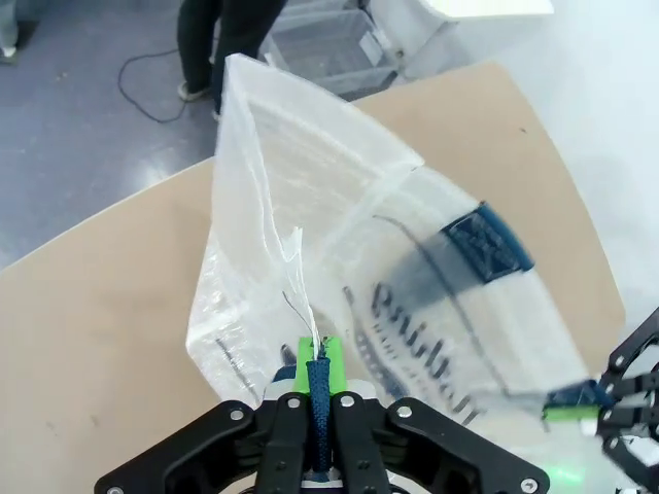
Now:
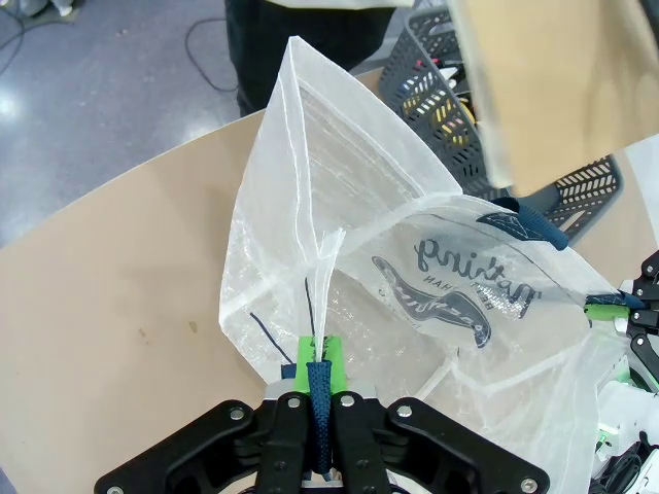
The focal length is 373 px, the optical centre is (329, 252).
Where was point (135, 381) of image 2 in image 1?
[51, 469]
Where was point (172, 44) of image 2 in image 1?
[110, 86]
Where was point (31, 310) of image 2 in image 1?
out of view
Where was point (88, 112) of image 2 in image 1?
[28, 159]
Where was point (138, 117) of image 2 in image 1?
[76, 164]
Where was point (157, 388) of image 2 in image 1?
[72, 477]
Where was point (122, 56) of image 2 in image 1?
[60, 99]
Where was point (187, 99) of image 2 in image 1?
[124, 143]
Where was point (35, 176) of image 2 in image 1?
out of view
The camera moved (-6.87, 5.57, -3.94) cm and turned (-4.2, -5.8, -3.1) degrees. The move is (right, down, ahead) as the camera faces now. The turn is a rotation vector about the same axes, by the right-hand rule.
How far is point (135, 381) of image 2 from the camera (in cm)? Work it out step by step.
Match in image 1: (51, 469)
Lens distortion: too large to triangulate
Depth by eye ≈ 35.6 cm
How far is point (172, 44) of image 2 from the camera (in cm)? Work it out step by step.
Match in image 1: (110, 86)
Lens distortion: too large to triangulate
Depth by eye ≈ 127.0 cm
